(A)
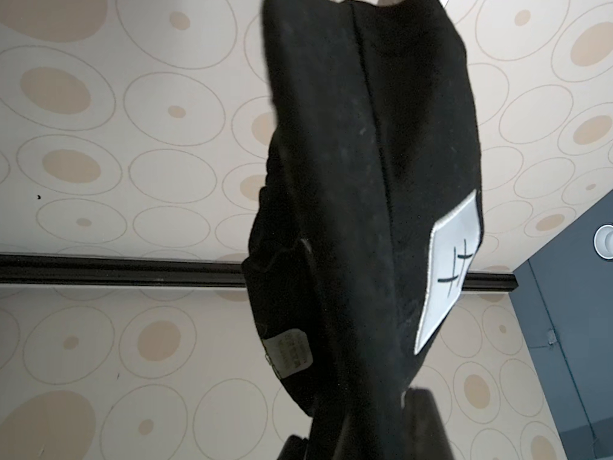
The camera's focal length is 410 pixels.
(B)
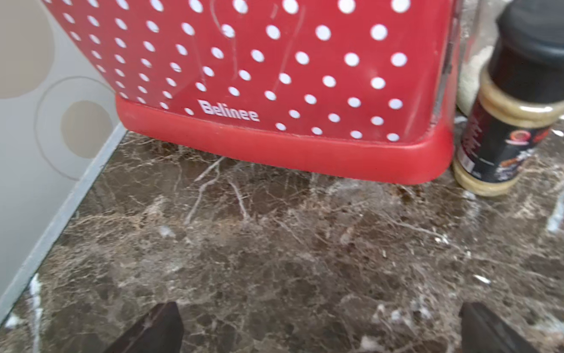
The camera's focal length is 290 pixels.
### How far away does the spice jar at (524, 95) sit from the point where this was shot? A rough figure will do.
roughly 4 inches

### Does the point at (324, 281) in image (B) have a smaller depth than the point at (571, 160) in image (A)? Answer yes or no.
yes

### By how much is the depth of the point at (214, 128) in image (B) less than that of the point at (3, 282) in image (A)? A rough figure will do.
19 inches

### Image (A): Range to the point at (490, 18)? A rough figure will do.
roughly 15 inches

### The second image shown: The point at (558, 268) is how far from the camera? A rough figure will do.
roughly 6 inches

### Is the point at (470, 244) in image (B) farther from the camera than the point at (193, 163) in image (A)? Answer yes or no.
no

